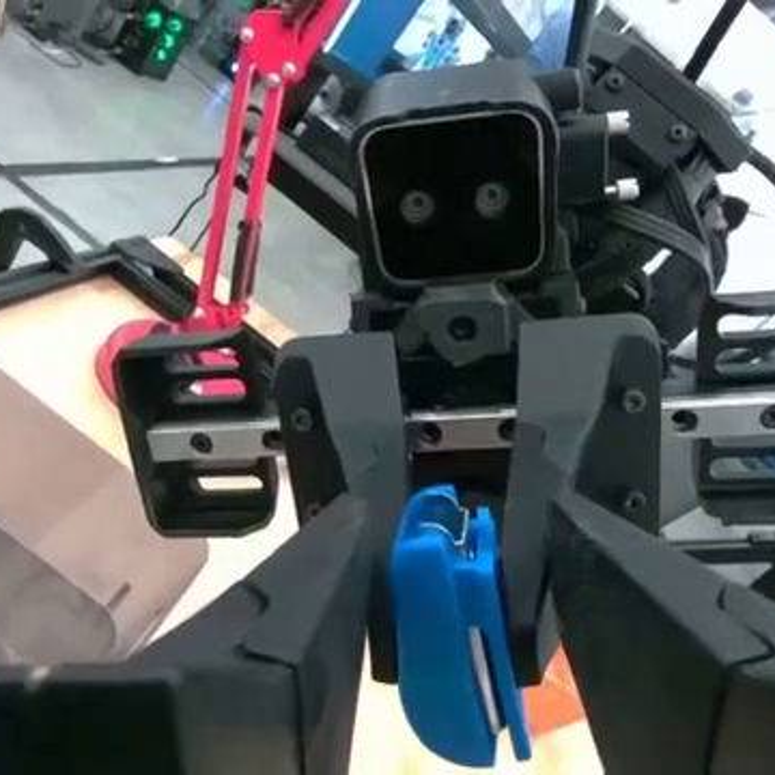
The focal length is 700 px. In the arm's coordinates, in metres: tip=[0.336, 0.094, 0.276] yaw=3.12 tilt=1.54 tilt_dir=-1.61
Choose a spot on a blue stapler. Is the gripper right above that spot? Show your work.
Blue stapler: pixel (429, 689)
Where the gripper would land: (455, 515)
Gap right in the image ≈ 0.007 m, ignoring height (the point only appears left of the landing spot because of the viewpoint)
Gap up in the image ≈ -0.018 m
Image right, in the arm's axes = (cos(yaw), sin(yaw)) = (cos(3.12), sin(3.12)) = (-1.000, 0.022)
Image up, in the arm's axes = (-sin(yaw), cos(yaw)) = (-0.022, -1.000)
Move = gap right × image right + gap up × image up = 0.007 × (-1.000, 0.022) + (-0.018) × (-0.022, -1.000) = (-0.007, 0.018) m
Target = tip + move = (0.336, 0.094) + (-0.007, 0.018) = (0.329, 0.112) m
Length of the move = √((-0.007)² + 0.018²) = 0.019 m
Lined up (within 0.02 m)? 0.019 < 0.02, so yes
